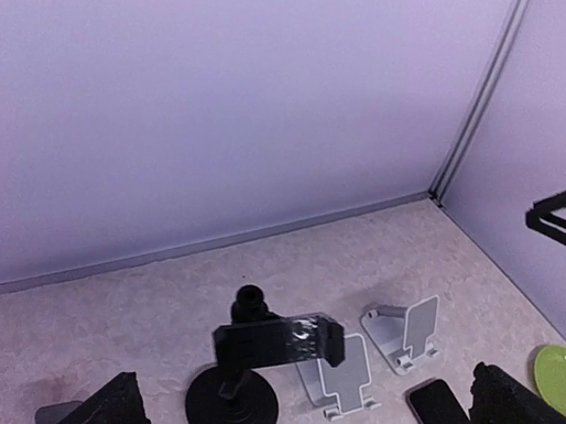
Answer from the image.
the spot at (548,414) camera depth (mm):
61
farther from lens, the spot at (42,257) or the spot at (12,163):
spot at (42,257)
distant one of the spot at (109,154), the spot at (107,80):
spot at (109,154)
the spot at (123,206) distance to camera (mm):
532
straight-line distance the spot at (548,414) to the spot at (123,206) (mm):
553
